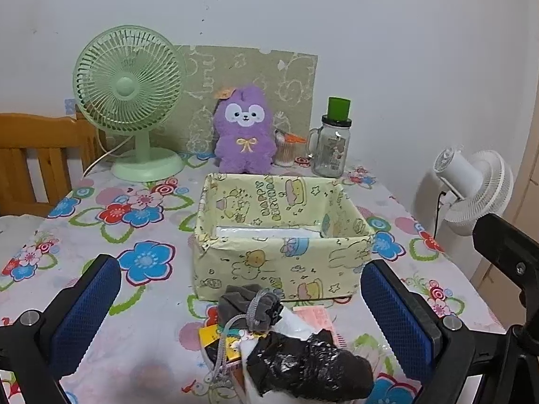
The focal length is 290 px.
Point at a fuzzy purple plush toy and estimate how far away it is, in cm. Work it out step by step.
Position in the image: (242, 120)
Opposite edges: (217, 131), (273, 129)
Size in the image = sqrt((273 - 217)^2 + (131 - 129)^2) = 56 px
Actual size ≈ 13.3 cm
Distance from the camera = focal length * actual size / size in the image = 290 * 13.3 / 56 = 68.9 cm
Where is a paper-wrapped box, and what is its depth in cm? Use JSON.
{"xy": [303, 269], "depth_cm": 29.4}
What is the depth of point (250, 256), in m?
0.28
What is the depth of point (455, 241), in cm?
99.6
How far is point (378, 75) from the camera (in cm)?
71.7
